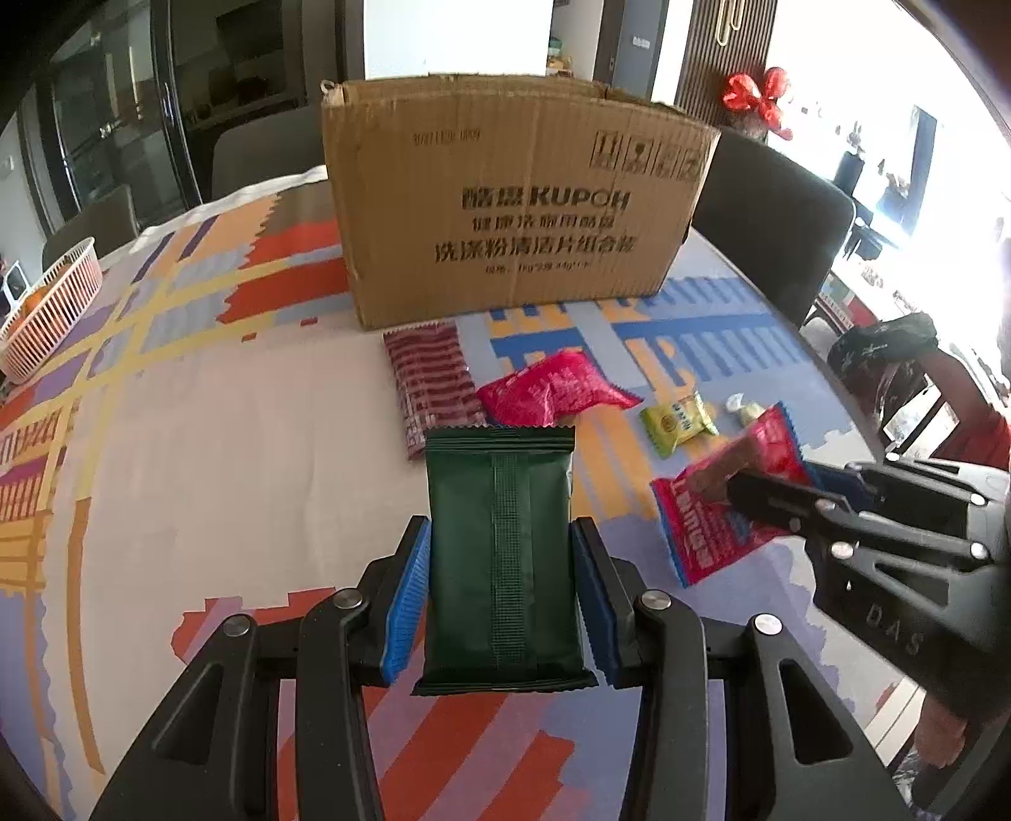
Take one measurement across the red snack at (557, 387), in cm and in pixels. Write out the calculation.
Physical size ≈ 3.3 cm
Endpoints: (550, 356), (564, 416)
Apparent size = √((564 - 550)² + (416 - 356)²) = 62 px
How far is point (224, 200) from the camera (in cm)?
43.1
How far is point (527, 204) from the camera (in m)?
0.192
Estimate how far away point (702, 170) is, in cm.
18.6
